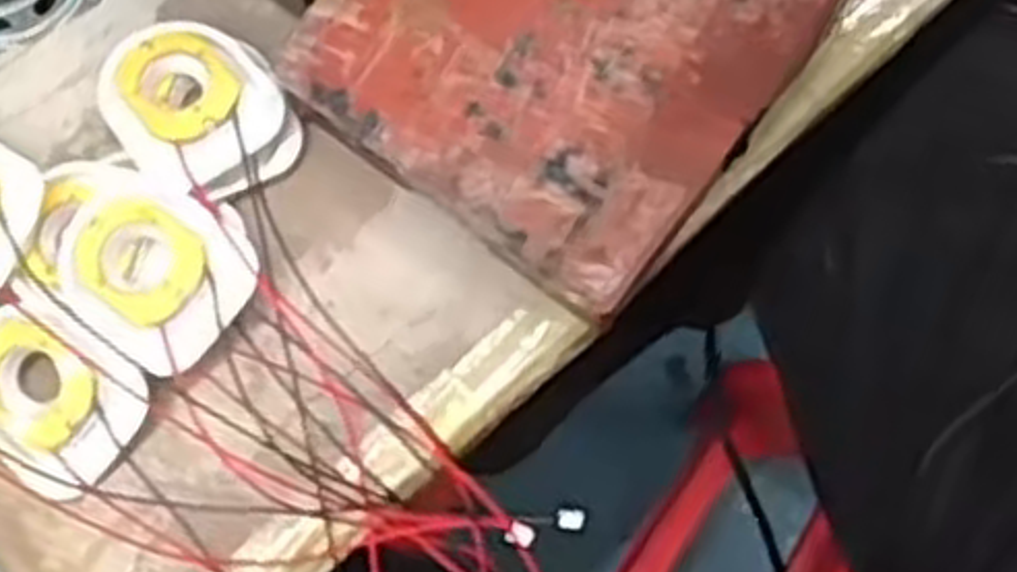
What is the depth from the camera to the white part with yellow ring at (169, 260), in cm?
42.9
